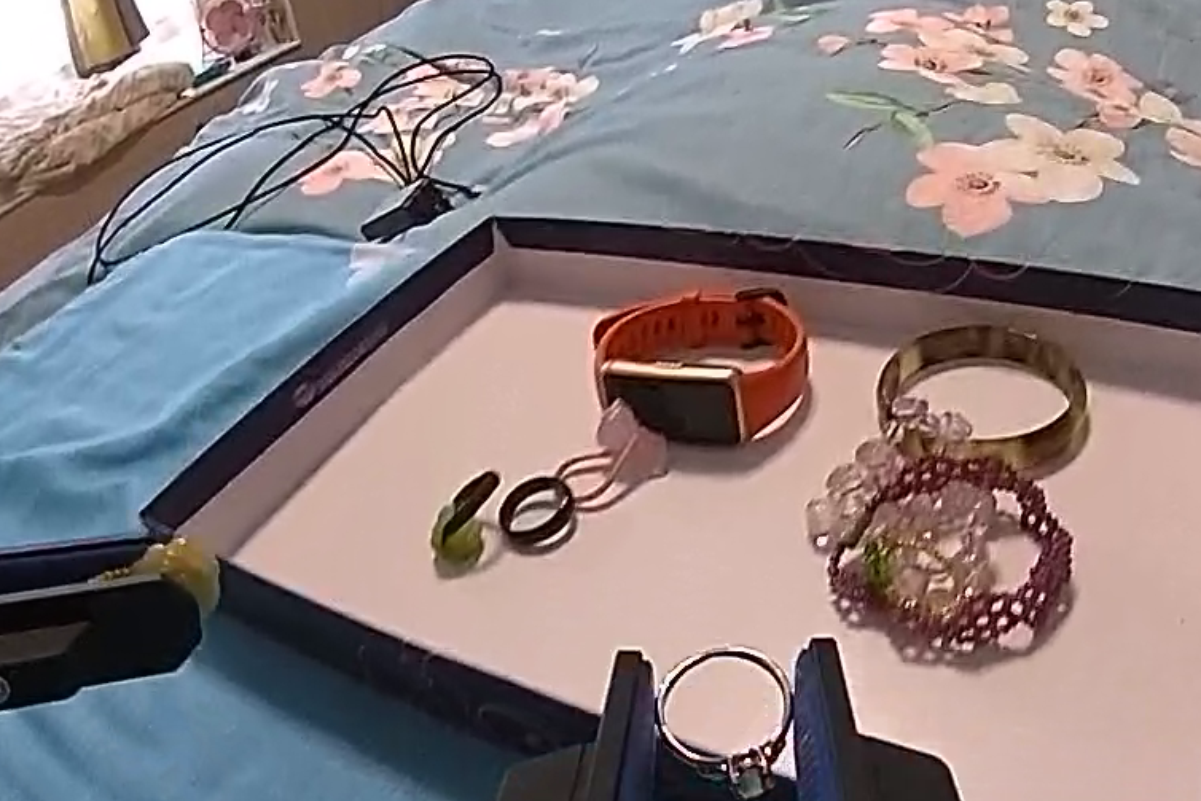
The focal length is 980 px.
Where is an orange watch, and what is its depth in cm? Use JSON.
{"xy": [680, 419], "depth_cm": 28.3}
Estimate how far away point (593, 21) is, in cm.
108.2
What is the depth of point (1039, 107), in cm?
59.3
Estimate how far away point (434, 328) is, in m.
0.355
